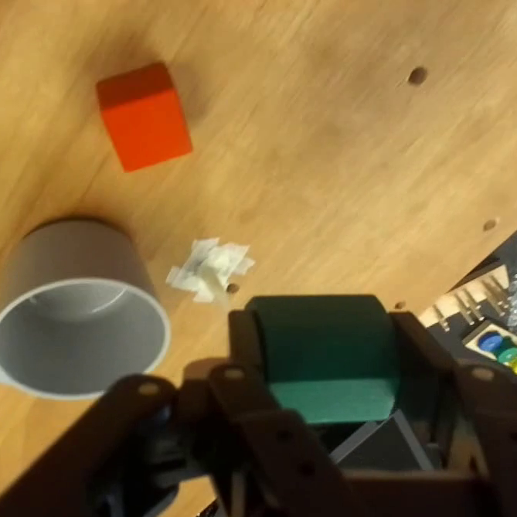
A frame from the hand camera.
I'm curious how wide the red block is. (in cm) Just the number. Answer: 3.2
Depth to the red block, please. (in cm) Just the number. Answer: 23.6
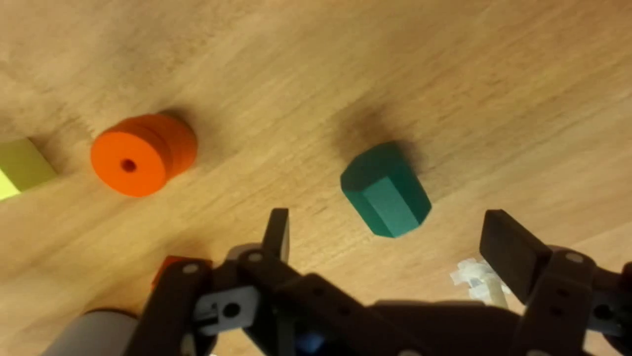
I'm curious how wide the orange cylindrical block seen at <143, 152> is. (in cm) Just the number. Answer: 3.6
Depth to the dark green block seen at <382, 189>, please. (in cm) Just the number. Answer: 18.5
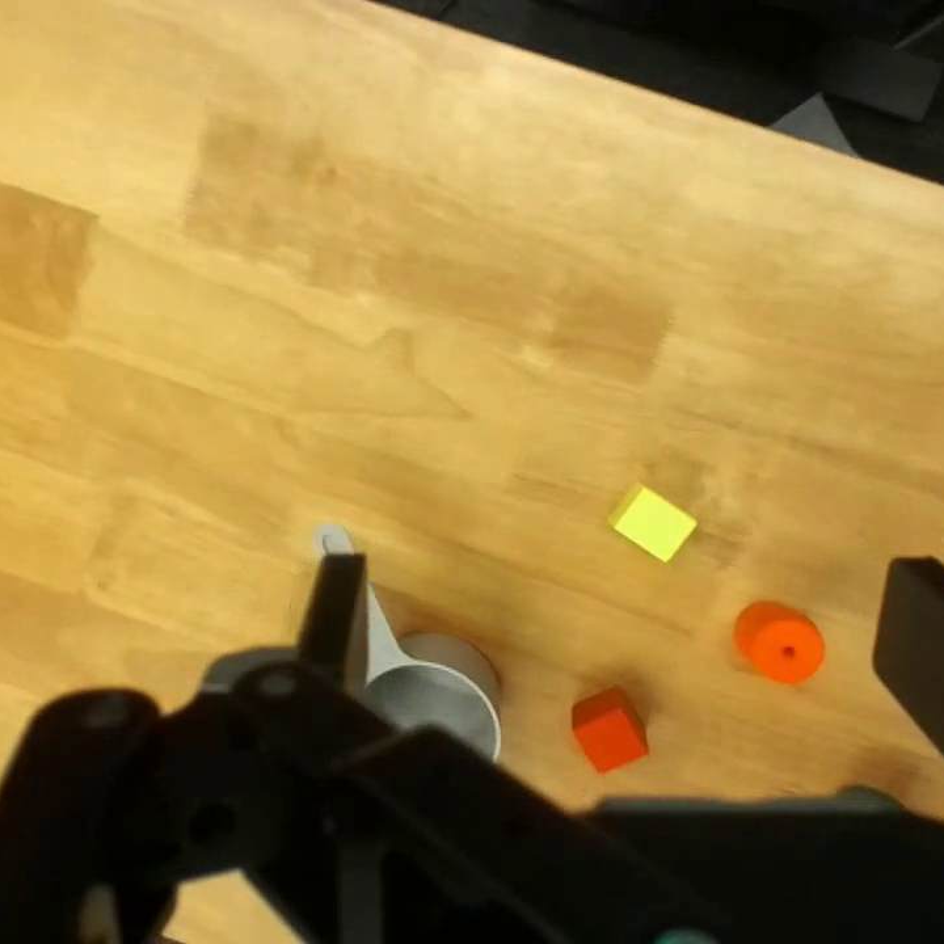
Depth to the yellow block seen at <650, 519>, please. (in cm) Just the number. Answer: 50.5
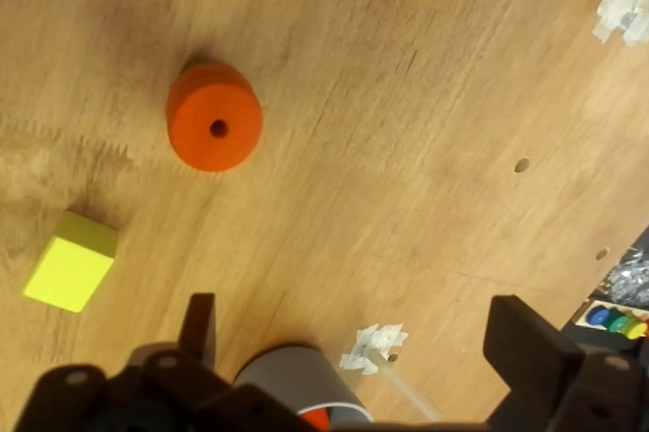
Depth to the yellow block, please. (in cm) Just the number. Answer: 22.3
